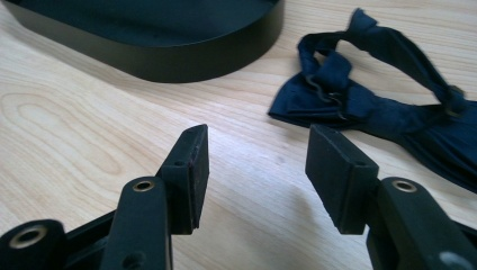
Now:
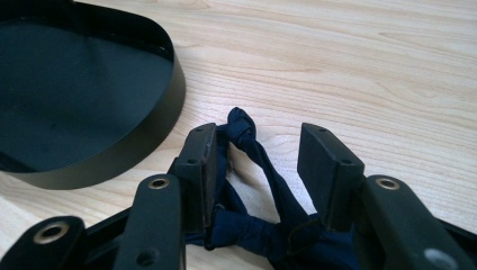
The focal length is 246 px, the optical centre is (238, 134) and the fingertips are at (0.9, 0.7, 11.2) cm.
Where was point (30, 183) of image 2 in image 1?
[137, 77]
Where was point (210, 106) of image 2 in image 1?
[310, 29]
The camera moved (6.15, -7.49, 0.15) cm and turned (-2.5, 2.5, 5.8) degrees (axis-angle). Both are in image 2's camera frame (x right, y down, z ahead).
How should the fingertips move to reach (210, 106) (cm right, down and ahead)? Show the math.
Same point in image 1: (310, 29)
Lens distortion: small
Without the rotation = (310, 29) rotated by (2.5, -2.5, -5.8) degrees = (288, 11)
Shift in y = 11 - 106 = -95 px
Pixels from centre = 11 - 134 = -123 px
Depth = (focal length × move down - pixels from centre × move ahead) / shift = (246 × (-7.49) - (-123) × 0.15) / (-95) = (-1842.54 - (-18.45)) / (-95) = -1824.09 / (-95) = 19.2 cm
Right of the camera = (x - centre x) × depth / focal length = (210 - 238) × 19.2 / 246 = -2.2 cm
Down from the camera = (y - centre y) × depth / focal length = (106 - 134) × 19.2 / 246 = -2.2 cm
From the fingertips = (right, down, depth) - fingertips = (-2.2, -2.2, 19.2) - (0.9, 0.7, 11.2) = (-3.1, -2.9, 8.0) cm
Between the fingers? no
